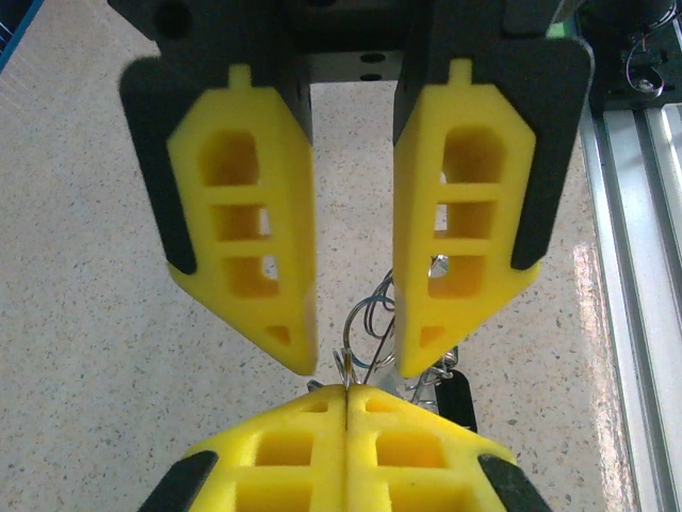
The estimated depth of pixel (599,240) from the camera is 11.7 in.
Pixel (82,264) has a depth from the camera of 15.4 in.
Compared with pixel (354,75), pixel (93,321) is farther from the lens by 9.7 in.
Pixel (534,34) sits 2.4 in from the camera.
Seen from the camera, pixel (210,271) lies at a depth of 3.2 in.
